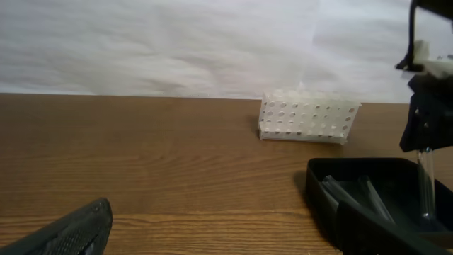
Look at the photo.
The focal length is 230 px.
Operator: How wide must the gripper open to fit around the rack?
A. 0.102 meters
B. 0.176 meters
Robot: A
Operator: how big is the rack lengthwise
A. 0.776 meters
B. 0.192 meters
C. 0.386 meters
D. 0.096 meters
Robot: B
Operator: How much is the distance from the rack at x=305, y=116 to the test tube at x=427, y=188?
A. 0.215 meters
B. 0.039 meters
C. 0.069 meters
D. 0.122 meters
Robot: A
